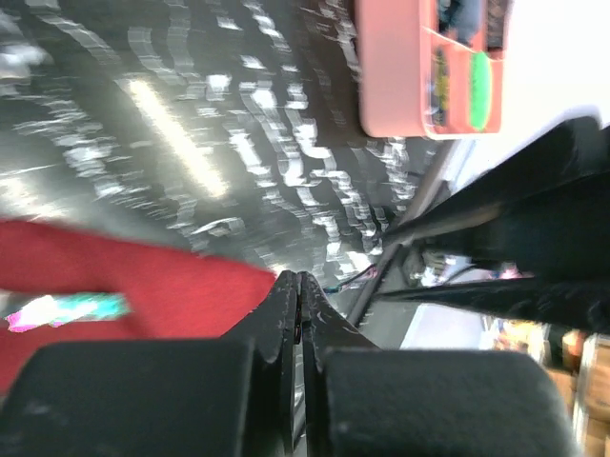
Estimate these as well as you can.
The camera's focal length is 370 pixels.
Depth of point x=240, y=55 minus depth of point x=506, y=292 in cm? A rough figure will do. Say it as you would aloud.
Thirteen centimetres.
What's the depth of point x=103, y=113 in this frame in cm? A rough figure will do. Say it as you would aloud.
Twenty-three centimetres.
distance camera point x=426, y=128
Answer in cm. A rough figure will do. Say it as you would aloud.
Thirty-eight centimetres.
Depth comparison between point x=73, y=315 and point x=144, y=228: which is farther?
Point x=144, y=228.
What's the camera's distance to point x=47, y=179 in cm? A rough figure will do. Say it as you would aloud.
Twenty-one centimetres.
